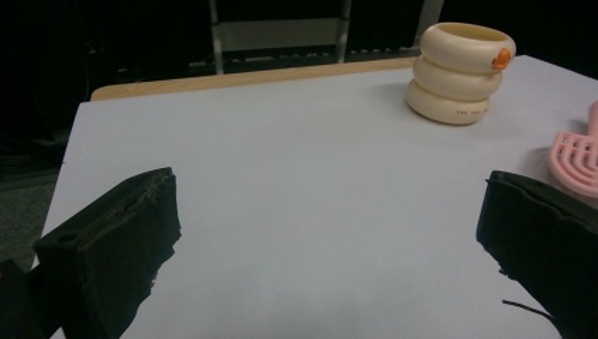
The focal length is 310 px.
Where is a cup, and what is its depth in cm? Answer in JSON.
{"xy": [463, 72], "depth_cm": 33.8}
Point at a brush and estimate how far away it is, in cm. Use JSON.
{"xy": [574, 164], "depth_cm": 29.3}
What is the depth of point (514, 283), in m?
0.204
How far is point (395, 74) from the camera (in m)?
0.505
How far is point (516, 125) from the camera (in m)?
0.389
